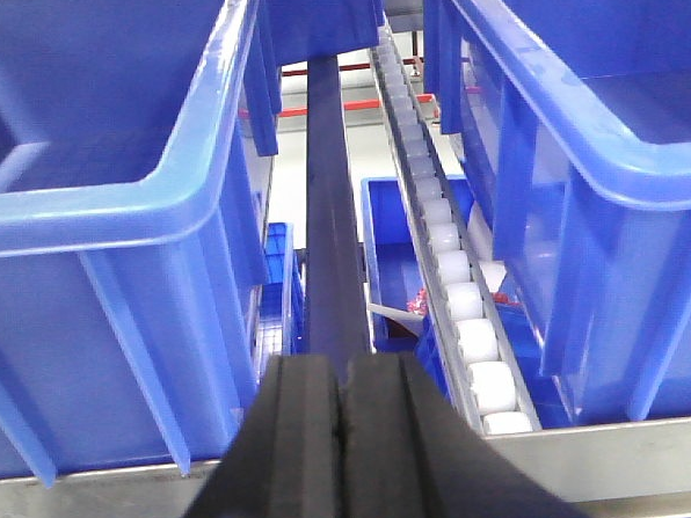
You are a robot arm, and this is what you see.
Between the surface at (57, 20) and the dark bar at pixel (332, 210), which is at greater depth? Answer: the surface at (57, 20)
what is distance of the surface at (421, 124) to the camera Answer: 24.4 inches
Could you tell me how far apart the surface at (398, 103) and the surface at (57, 20) really are? Answer: 14.4 inches
Distance of the surface at (532, 488) from the lens? Answer: 2.8 inches
Is the surface at (210, 67) or the surface at (414, 359) the nearer one? Answer: the surface at (414, 359)
What is the depth value of the surface at (398, 103)? Answer: 26.2 inches
Looking at this photo, what's the depth of the surface at (225, 487)? Answer: 3.0 inches
Next, the distance between the dark bar at pixel (332, 210) and the surface at (532, 488). Answer: 15.9 inches
